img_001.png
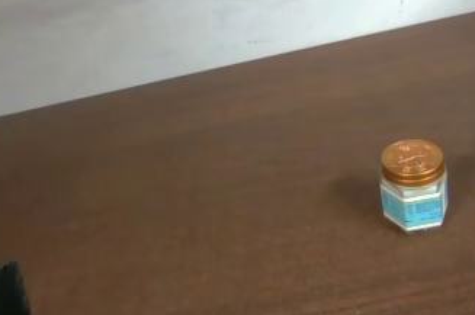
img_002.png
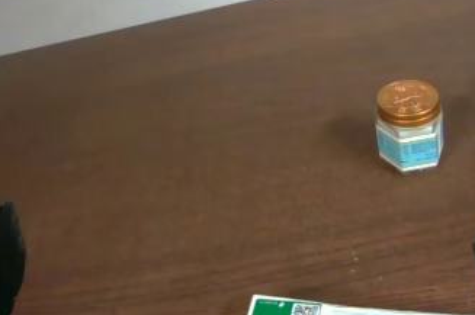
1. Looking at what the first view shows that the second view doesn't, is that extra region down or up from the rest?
Up
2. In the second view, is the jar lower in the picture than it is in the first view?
No
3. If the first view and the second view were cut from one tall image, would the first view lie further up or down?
Up
